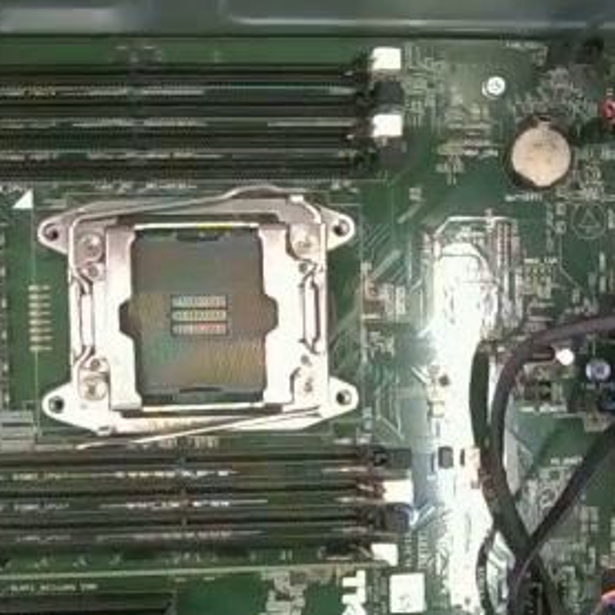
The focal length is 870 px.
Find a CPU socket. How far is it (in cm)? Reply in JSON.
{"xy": [200, 321], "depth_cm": 28.5}
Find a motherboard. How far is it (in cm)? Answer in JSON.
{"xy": [107, 324], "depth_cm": 27.9}
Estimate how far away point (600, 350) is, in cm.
29.5
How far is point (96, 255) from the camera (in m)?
0.281
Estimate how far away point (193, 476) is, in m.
0.289
